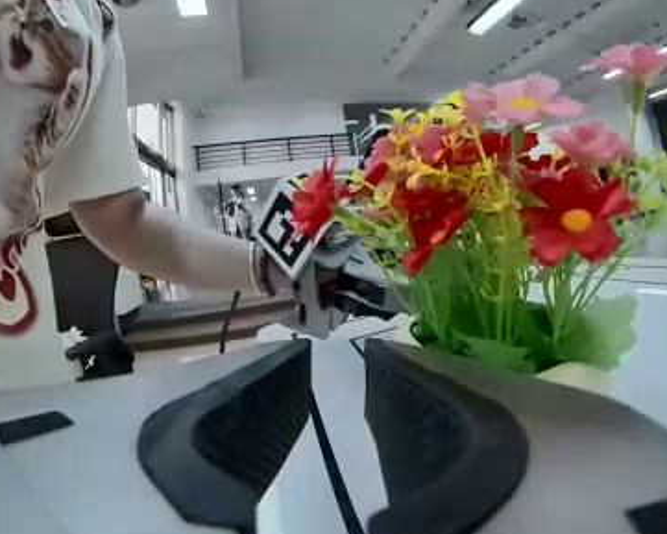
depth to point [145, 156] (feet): 16.7
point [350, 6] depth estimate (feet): 6.3
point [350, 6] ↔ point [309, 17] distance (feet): 1.4
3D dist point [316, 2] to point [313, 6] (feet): 0.2
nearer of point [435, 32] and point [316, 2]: point [316, 2]
